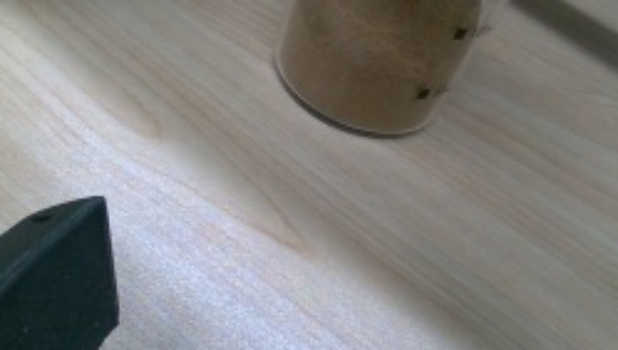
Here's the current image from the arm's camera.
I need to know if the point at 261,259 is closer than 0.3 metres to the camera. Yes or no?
yes

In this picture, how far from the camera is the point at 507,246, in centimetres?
15.3

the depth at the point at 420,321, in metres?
0.129

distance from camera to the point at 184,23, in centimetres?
17.5

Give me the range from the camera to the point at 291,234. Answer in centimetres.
13.4

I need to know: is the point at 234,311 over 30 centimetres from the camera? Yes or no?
no

